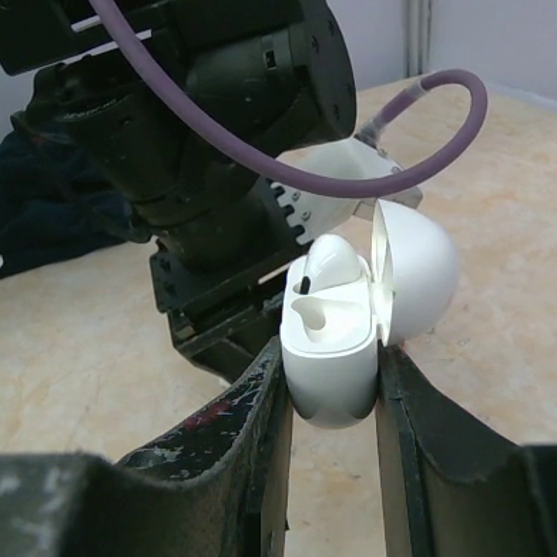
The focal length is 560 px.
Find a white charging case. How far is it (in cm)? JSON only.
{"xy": [389, 299], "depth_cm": 11.0}
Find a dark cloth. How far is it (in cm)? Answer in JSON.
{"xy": [3, 214], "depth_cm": 50.5}
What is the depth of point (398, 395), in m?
0.104
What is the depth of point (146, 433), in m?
0.347
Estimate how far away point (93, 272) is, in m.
0.492
